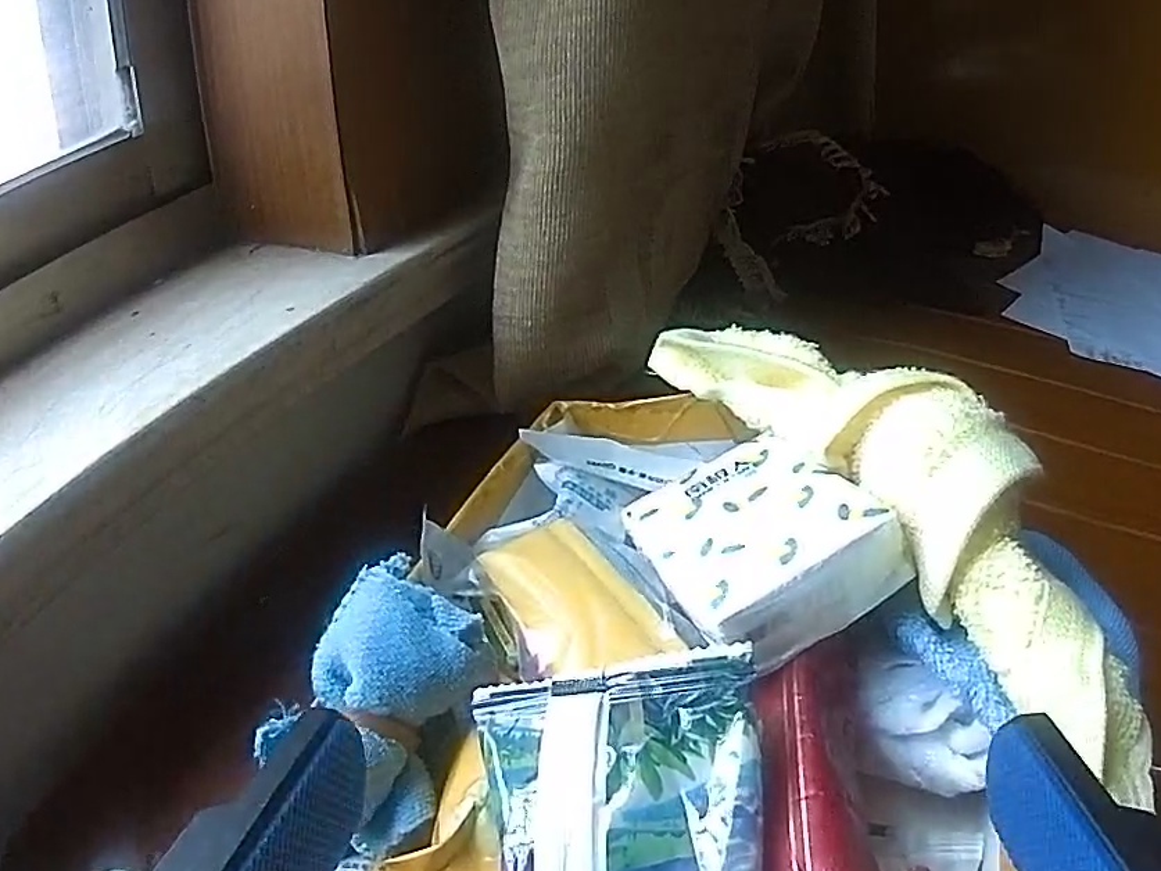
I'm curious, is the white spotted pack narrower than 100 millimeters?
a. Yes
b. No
a.
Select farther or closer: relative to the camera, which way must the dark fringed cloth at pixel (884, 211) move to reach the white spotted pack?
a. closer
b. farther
a.
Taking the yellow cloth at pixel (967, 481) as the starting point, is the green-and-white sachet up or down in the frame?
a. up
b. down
b.
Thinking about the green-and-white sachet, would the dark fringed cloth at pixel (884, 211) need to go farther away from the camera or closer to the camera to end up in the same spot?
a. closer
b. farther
a.
